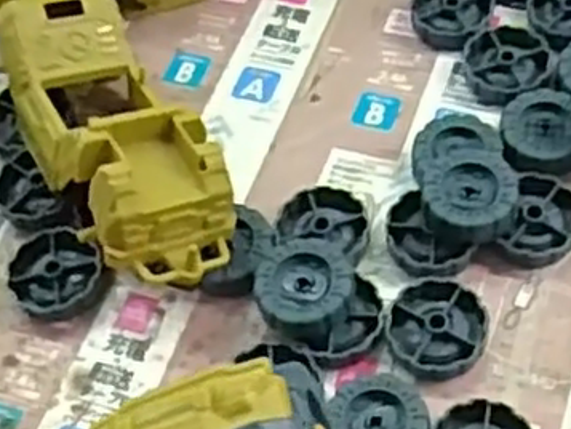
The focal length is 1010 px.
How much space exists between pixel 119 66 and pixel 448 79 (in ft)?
0.490

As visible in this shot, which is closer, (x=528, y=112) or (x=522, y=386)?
(x=522, y=386)

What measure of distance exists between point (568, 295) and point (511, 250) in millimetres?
29

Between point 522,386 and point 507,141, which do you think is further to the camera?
point 507,141

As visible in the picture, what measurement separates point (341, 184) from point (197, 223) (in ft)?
0.252

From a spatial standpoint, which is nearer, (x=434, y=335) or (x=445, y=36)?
(x=434, y=335)

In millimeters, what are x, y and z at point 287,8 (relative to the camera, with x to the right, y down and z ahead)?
(1, -102, 505)

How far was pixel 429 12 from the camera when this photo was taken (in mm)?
478

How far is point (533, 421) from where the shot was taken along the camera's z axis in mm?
369

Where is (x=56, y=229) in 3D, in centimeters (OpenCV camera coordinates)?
(-9.7, 0.7, 43.9)

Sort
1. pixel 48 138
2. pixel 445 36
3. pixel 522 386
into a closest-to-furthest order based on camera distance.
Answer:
1. pixel 522 386
2. pixel 48 138
3. pixel 445 36

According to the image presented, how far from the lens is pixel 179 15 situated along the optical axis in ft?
1.677

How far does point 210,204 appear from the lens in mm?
393

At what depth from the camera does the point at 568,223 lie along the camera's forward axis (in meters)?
0.408

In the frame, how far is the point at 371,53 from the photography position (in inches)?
19.01

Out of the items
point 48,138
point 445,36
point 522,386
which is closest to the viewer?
point 522,386

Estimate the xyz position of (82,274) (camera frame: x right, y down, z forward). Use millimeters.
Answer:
(-84, 25, 424)

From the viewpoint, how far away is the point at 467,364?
0.382 metres

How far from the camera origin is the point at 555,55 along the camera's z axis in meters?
0.451

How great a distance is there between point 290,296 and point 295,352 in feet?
0.072

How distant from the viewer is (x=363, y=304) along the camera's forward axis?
1.313 ft

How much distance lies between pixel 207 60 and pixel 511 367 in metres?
0.213
